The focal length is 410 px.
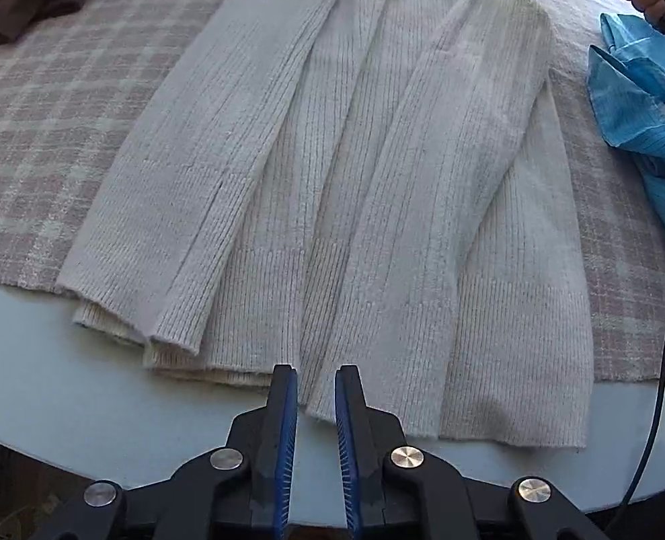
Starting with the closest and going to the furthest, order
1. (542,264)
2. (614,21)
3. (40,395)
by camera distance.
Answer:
1. (40,395)
2. (542,264)
3. (614,21)

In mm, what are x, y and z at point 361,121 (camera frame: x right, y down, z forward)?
(17, -86, 229)

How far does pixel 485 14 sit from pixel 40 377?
42.5 cm

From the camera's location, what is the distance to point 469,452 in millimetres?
165

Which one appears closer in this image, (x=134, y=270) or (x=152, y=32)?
(x=134, y=270)

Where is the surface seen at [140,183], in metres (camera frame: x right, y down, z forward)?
(-0.092, -0.042, 0.183)

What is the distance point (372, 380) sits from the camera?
169mm

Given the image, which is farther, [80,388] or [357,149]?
[357,149]

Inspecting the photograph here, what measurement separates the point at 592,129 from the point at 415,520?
0.33 m

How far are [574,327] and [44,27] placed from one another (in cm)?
45.6

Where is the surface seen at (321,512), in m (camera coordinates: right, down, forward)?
(-0.004, 0.099, 0.149)

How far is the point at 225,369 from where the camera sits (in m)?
0.16

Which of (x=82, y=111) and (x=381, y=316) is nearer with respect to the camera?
(x=381, y=316)

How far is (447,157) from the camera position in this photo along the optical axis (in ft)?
0.73

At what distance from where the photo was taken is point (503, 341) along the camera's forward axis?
181 millimetres

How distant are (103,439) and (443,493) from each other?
0.15m

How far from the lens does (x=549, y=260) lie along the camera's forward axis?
7.85 inches

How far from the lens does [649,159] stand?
239 millimetres

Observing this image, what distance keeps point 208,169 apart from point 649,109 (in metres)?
0.35

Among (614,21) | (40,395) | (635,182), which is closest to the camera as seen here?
(40,395)

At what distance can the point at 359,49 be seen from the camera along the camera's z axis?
24.4 centimetres

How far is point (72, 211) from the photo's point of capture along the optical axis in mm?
191

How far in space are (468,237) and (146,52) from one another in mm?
249
